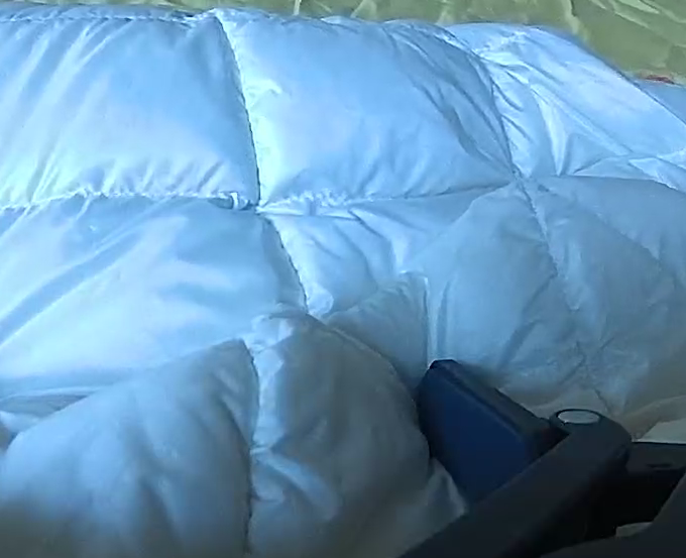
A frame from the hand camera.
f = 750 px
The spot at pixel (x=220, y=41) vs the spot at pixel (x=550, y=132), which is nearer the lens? The spot at pixel (x=220, y=41)
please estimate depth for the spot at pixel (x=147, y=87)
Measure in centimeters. 16.5 cm
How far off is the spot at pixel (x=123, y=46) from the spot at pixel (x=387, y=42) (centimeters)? 7.0 cm
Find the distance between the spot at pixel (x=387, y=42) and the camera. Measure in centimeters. 19.6 cm
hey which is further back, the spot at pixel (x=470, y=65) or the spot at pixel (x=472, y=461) The spot at pixel (x=470, y=65)
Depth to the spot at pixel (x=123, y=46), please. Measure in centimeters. 16.9 cm
